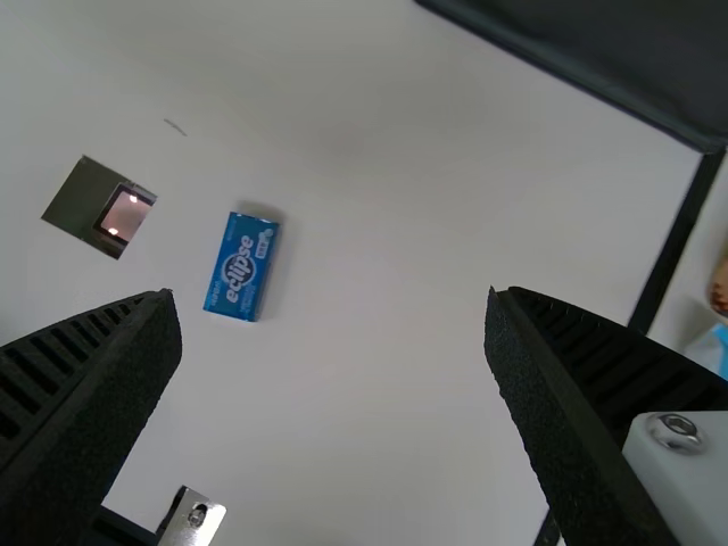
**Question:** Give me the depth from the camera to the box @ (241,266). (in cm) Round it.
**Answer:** 33

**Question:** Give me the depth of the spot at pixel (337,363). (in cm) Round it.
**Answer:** 35

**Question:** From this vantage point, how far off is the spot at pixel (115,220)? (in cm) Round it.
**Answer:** 35

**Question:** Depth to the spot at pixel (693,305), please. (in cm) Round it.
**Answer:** 37

